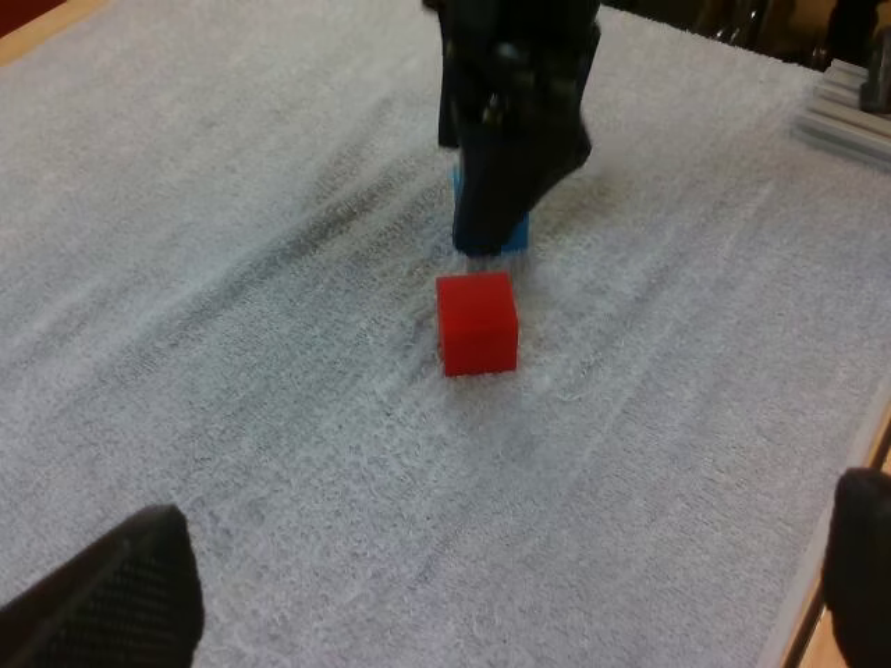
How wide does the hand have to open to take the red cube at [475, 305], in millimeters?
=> About 38 mm across.
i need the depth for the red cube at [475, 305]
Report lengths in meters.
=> Depth: 0.406 m.
